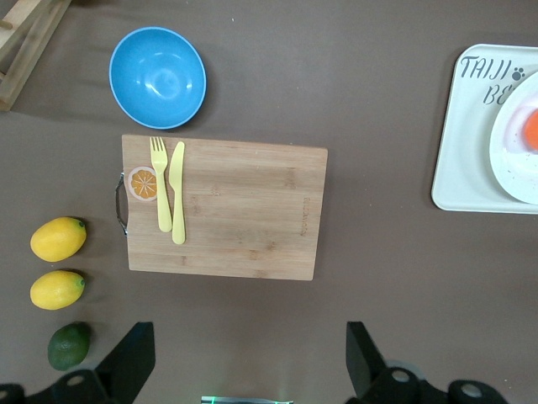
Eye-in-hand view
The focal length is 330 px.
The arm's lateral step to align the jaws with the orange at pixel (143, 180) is 8 in to the left.
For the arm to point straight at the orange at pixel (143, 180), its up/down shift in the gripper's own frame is 3 in up.
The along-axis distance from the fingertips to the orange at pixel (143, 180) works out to 15 in.
